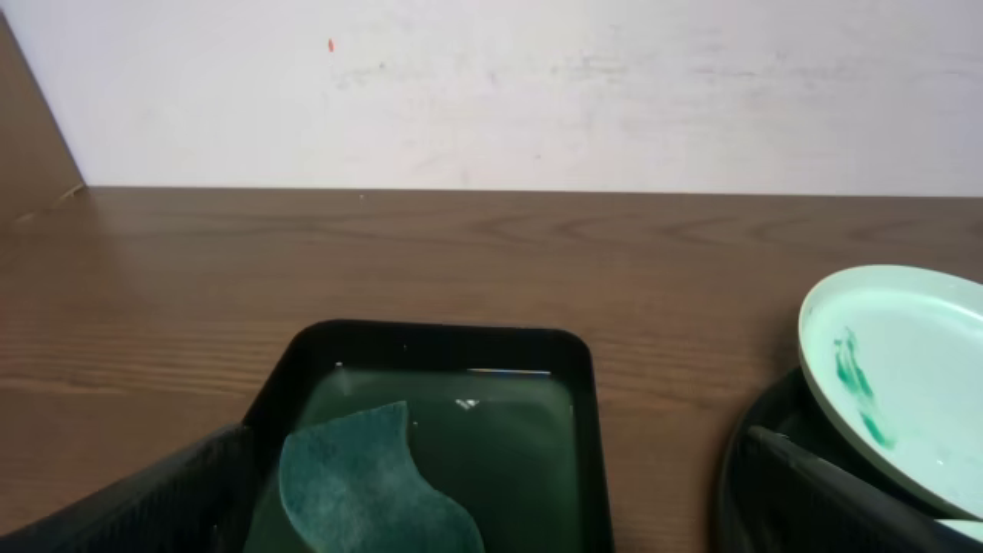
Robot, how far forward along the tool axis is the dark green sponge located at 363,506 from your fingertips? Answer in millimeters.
110

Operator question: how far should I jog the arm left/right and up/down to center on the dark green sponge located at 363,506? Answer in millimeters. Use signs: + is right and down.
-68, 150

